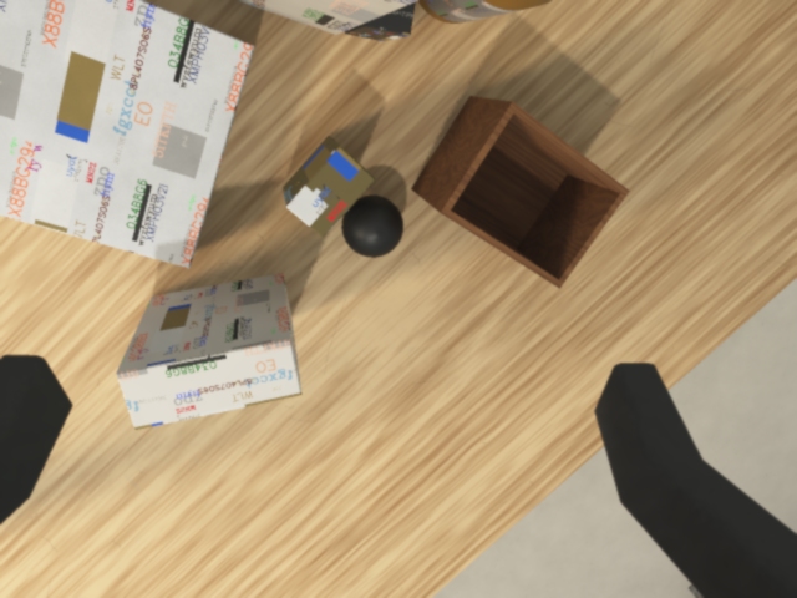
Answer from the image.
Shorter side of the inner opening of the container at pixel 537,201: 6.7 centimetres
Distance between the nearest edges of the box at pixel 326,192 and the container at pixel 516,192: 4.1 centimetres
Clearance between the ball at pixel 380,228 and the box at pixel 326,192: 1.0 centimetres
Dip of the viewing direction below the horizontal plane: 66°
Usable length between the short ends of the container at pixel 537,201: 9.1 centimetres
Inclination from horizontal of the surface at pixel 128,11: 0°
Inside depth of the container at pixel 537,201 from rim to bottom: 7.3 centimetres
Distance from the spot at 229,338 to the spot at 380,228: 12.1 centimetres
